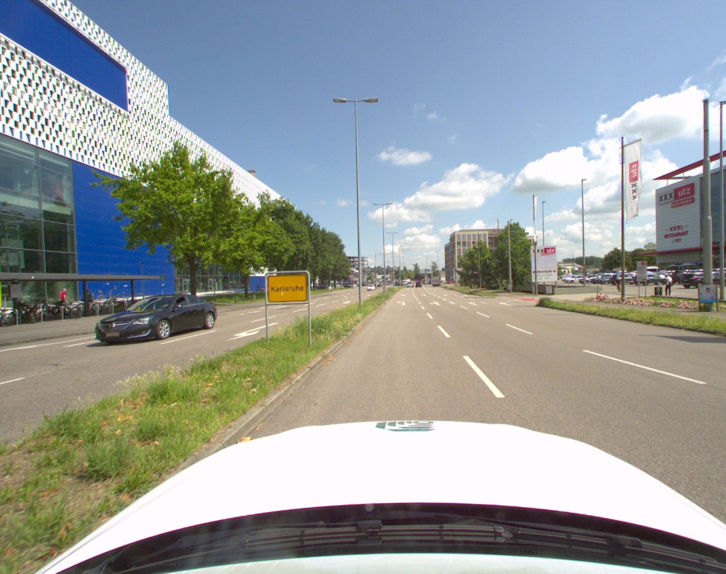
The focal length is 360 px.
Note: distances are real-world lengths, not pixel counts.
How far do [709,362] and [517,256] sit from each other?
44.6 m

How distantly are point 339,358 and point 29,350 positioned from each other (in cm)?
996

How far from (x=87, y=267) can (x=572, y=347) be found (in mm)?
50113

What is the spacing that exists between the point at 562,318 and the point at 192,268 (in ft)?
102

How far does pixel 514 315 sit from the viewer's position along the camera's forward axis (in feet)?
56.6

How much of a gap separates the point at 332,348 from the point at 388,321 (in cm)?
710

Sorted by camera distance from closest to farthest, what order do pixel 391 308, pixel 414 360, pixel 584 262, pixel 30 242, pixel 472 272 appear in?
pixel 414 360, pixel 391 308, pixel 584 262, pixel 30 242, pixel 472 272

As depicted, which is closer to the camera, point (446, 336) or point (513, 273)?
point (446, 336)

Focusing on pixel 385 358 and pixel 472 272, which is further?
pixel 472 272

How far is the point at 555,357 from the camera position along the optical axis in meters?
6.90

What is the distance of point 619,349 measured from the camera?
7597 millimetres

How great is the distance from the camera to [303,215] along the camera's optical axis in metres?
59.6

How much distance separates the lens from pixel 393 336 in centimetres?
1041

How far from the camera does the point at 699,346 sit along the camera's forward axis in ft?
25.1

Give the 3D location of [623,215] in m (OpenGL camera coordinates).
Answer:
(17.83, 4.80, -22.61)

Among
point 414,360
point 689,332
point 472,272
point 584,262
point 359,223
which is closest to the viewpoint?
point 414,360

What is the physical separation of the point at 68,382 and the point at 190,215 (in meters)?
26.4

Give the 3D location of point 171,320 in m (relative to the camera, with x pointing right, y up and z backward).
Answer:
(-6.28, -1.10, -12.69)

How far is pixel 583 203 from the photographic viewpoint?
4070 centimetres

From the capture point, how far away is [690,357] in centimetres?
660

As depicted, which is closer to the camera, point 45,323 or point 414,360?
point 414,360

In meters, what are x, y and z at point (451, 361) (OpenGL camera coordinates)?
(1.75, -1.43, -6.78)

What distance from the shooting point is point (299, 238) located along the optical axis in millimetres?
53733
